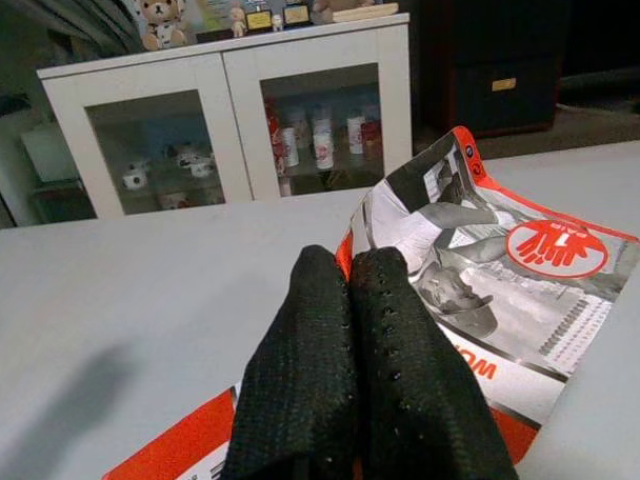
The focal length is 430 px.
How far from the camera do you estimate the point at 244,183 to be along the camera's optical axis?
0.912 metres

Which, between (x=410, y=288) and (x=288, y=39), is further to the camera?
(x=288, y=39)

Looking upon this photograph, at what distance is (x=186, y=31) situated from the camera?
1.003 meters

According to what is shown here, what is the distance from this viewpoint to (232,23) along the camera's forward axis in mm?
1000

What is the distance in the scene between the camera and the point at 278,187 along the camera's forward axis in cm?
91.9

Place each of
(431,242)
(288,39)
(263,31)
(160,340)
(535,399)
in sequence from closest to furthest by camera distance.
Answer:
(535,399), (431,242), (160,340), (288,39), (263,31)

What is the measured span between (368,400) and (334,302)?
0.055 ft

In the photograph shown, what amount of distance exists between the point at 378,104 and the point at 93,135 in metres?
0.581

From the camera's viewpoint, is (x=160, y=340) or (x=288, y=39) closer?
(x=160, y=340)

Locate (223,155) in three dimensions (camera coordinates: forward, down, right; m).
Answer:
(0.882, -0.176, -0.201)

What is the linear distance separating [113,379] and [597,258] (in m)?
0.250

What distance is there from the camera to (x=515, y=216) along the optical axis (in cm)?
14.9

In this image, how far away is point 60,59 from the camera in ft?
3.651

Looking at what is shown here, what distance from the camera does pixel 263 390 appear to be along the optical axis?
0.059 meters

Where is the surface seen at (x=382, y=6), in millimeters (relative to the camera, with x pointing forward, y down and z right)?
(782, -433, 116)

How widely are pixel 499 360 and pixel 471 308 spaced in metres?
0.018

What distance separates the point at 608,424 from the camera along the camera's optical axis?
7.28 inches

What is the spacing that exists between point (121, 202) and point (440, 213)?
3.047ft

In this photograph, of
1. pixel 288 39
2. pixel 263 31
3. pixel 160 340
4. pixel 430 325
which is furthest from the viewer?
pixel 263 31

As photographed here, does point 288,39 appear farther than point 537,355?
Yes

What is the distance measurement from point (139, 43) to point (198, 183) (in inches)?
17.44

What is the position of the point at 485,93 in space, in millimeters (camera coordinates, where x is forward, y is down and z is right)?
(868, -301, 339)

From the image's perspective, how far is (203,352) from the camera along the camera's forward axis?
0.258 metres
